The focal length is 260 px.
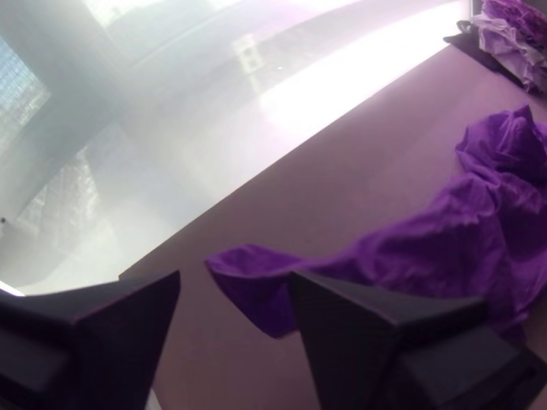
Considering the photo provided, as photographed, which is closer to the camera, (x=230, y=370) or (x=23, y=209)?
(x=230, y=370)

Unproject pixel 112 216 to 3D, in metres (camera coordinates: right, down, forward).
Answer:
(-0.316, 0.021, 0.448)

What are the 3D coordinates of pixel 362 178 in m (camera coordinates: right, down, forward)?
(0.126, -0.037, 0.353)

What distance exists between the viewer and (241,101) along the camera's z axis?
0.453m

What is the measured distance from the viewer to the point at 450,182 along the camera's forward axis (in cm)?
30.4

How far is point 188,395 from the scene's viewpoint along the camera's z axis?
252 millimetres

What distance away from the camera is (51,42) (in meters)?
0.211

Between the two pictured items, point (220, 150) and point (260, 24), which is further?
point (220, 150)

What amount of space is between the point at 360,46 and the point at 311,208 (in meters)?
0.431

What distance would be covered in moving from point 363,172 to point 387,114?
0.446 ft

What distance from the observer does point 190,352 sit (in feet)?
0.936

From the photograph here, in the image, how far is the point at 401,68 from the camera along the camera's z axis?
46.0cm

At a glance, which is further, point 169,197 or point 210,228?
point 169,197

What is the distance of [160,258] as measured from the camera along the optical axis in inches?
14.81

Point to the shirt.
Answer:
(448, 243)

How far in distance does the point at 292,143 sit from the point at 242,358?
421mm

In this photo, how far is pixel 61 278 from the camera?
0.457 meters

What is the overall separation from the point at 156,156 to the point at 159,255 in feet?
0.582
